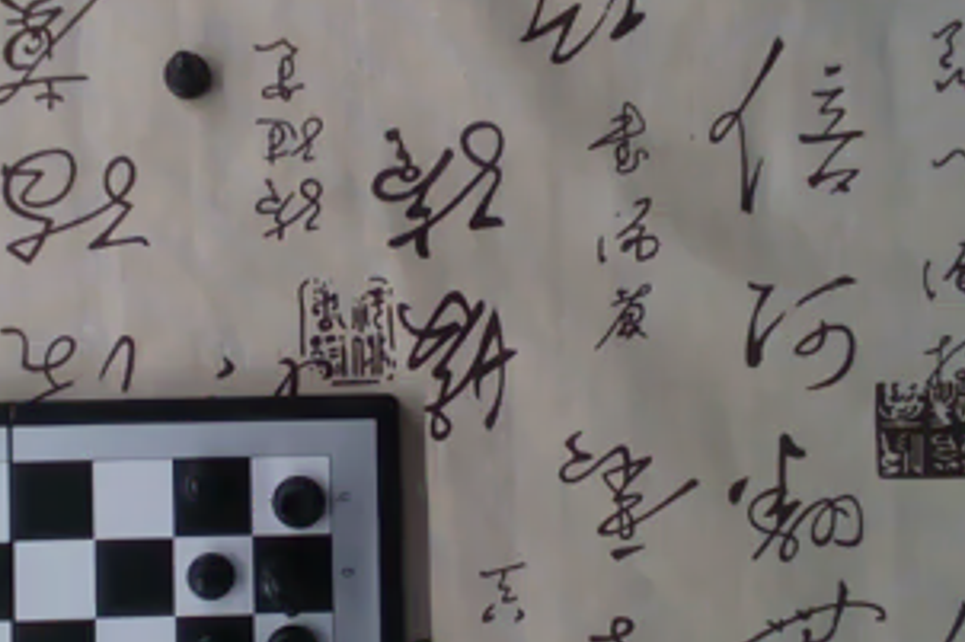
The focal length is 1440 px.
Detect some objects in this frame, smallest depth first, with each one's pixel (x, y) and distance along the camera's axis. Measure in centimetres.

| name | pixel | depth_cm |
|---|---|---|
| black chess piece | [298, 503] | 41.0 |
| black chess piece | [212, 576] | 41.1 |
| black chess piece | [279, 579] | 41.1 |
| black chess piece | [186, 75] | 42.4 |

